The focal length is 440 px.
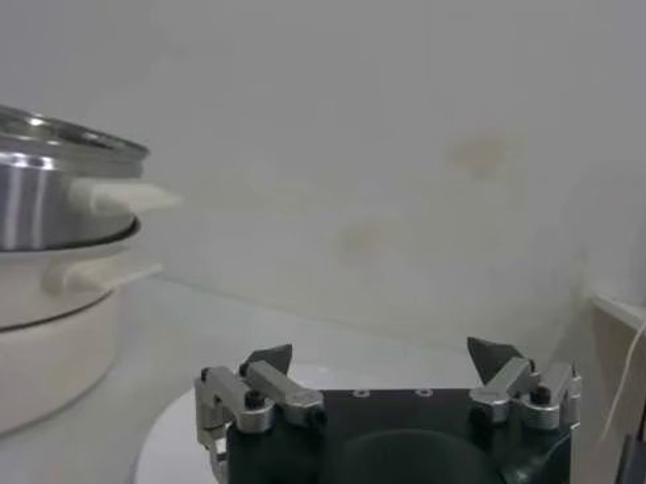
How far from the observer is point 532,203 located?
2.209 ft

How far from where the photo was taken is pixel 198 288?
71.9 cm

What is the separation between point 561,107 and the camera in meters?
0.65

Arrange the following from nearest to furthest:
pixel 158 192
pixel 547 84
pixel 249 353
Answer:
pixel 158 192
pixel 249 353
pixel 547 84

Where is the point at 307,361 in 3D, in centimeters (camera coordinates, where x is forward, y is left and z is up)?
(56.2, 1.9, -15.4)

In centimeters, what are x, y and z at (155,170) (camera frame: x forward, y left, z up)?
(70.1, 25.8, 11.1)

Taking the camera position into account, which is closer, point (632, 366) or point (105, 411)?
point (105, 411)

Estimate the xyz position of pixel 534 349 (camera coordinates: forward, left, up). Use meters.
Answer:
(0.712, -0.365, -0.185)

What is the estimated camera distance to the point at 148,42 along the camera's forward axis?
0.68 meters

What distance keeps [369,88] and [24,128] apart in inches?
17.31

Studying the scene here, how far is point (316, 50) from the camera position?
0.66 meters

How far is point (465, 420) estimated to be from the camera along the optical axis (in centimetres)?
14.4

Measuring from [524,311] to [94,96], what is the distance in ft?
2.52

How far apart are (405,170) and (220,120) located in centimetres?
29.7

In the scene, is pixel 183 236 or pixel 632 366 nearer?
pixel 632 366

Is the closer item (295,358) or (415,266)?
(295,358)

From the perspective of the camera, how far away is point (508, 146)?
26.04 inches

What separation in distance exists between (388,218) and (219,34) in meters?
0.38

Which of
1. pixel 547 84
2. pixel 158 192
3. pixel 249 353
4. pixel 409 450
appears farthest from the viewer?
pixel 547 84

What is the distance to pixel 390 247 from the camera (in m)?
0.70

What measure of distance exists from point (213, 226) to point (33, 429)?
1.293 ft

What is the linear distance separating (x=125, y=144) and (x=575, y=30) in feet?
2.12

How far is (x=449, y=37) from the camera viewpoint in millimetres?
642
